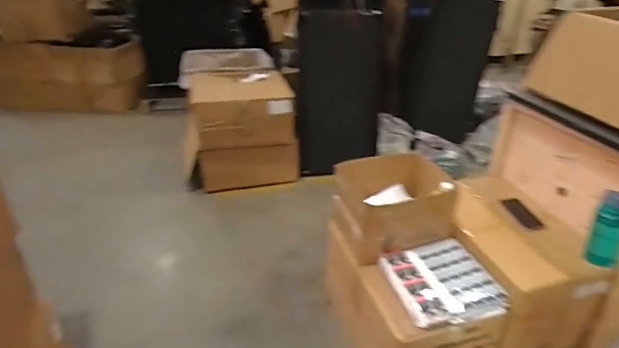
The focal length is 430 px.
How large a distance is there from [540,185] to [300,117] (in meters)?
1.622

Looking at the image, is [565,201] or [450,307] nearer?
[450,307]

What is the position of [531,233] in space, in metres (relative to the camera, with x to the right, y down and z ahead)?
(0.763, 0.204, 1.470)

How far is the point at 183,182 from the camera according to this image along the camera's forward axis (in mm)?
2808

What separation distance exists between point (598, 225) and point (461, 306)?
488 mm

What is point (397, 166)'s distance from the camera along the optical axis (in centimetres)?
161.4

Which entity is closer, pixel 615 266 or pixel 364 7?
pixel 615 266

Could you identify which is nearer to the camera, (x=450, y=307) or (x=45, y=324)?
(x=450, y=307)

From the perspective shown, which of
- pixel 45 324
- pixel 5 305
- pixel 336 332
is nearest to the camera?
pixel 5 305

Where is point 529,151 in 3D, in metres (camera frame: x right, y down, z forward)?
(0.827, -0.084, 1.604)

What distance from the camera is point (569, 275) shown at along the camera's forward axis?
49.04 inches

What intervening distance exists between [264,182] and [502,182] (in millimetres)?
1586

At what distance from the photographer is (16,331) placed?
120.5 cm

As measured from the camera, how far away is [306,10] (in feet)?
8.604

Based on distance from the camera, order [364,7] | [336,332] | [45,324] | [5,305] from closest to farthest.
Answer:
[5,305]
[45,324]
[336,332]
[364,7]

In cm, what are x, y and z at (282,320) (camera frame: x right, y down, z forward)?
(-11.0, 60.3, 176.5)

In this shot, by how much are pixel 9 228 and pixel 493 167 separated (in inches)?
67.84

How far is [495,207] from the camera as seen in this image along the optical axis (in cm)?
158.0

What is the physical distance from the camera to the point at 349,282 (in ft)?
4.701

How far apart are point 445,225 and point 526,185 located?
431 millimetres

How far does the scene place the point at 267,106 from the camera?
2.424 m

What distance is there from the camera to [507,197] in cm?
160.0

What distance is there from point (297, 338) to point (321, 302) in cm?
18.3
